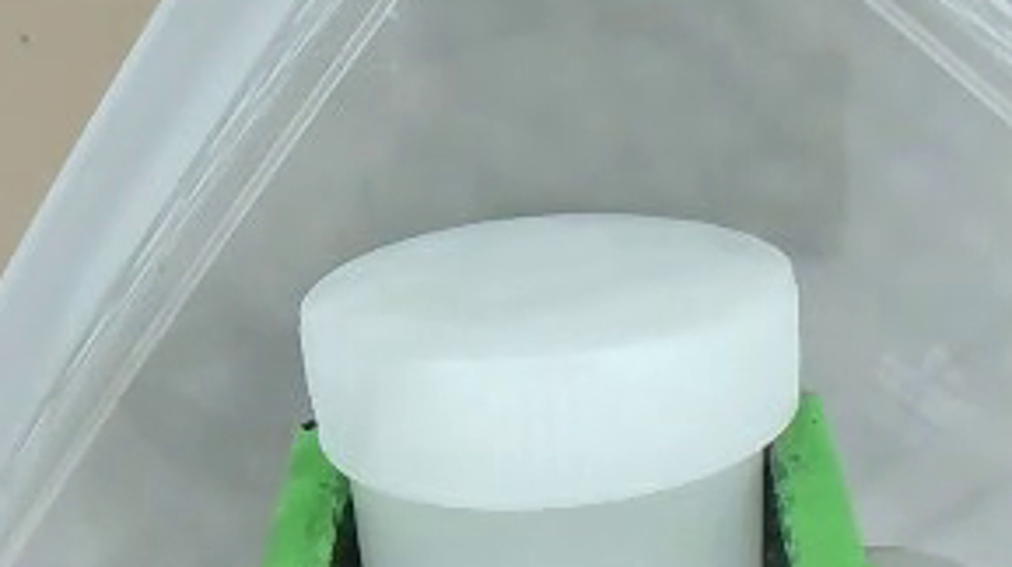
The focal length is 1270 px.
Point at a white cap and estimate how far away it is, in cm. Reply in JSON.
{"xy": [586, 355], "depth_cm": 11.1}
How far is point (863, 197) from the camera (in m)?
0.159
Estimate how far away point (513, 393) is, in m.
0.112
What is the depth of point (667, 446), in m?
0.114
